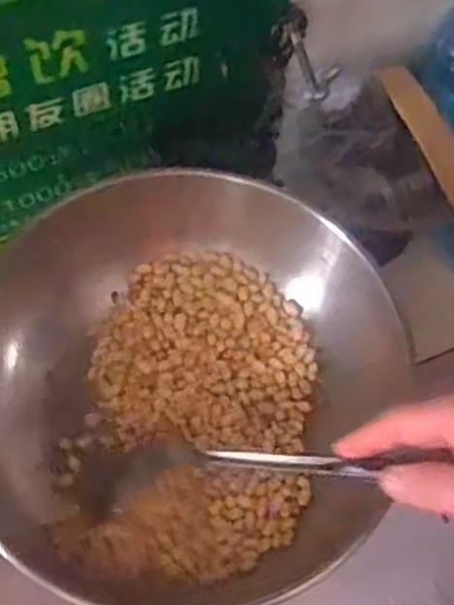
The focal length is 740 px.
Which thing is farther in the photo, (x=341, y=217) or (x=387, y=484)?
(x=341, y=217)

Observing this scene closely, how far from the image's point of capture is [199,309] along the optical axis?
59.4 centimetres

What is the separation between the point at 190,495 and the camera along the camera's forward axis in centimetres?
51.8

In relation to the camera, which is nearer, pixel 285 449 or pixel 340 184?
pixel 285 449

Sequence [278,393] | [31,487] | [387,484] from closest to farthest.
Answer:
[387,484]
[31,487]
[278,393]

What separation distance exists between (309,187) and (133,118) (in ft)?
0.516

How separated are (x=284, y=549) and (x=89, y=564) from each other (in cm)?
13.9

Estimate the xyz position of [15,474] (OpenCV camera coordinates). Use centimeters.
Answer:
(-15.3, 12.4, 52.2)

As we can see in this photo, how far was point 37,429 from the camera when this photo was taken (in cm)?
55.4

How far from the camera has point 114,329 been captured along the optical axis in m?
0.598

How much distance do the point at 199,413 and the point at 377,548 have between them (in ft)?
0.612

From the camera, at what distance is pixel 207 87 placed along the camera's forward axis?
578 mm

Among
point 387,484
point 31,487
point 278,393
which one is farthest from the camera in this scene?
point 278,393

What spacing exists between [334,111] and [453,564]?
0.380 meters

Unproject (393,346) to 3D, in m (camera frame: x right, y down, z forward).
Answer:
(0.117, 0.031, 0.520)

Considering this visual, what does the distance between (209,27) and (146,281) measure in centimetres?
19.7

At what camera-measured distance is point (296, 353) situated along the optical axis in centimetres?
58.9

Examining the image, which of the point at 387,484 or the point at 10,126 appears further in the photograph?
the point at 10,126

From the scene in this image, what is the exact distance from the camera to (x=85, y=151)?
1.947 ft

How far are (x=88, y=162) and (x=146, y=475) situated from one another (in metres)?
0.260

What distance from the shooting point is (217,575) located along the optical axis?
19.87 inches

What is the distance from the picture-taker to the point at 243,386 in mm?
586

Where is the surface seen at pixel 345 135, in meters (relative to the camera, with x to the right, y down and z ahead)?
(0.097, -0.136, 0.611)
